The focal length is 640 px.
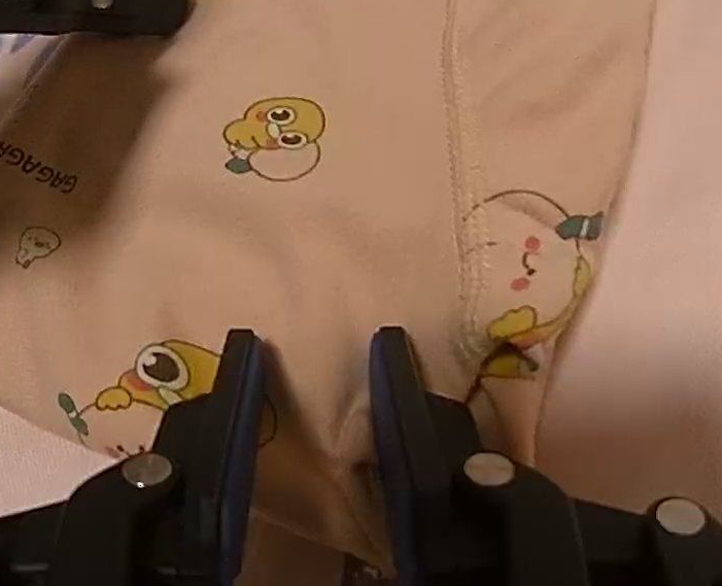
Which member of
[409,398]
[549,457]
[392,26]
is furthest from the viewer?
[392,26]

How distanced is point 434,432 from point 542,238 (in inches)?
1.81

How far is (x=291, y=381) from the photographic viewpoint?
0.390 feet

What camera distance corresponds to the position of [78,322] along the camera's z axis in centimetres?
13.3

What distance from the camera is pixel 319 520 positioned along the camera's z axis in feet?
0.374

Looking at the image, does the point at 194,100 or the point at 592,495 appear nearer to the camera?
the point at 592,495

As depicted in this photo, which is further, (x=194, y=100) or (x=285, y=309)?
(x=194, y=100)

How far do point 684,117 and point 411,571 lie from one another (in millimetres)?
135

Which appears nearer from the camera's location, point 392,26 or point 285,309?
point 285,309

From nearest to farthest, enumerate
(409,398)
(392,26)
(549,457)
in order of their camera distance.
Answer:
(409,398) → (549,457) → (392,26)

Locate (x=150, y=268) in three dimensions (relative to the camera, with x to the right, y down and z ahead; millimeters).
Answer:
(-47, -5, 136)

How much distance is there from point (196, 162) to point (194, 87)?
27mm

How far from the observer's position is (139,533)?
0.232ft

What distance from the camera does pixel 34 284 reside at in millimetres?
141

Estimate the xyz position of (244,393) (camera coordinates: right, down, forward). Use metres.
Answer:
(-0.018, 0.016, 0.099)

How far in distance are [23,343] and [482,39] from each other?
5.13 inches

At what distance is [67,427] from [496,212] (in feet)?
0.327

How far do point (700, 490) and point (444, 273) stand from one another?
7.0cm

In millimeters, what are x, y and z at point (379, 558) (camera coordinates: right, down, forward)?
(4, 50, 112)

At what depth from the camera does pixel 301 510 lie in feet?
0.378

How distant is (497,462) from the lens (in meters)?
0.084

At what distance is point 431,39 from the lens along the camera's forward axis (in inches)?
5.56

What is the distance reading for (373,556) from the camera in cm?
11.2
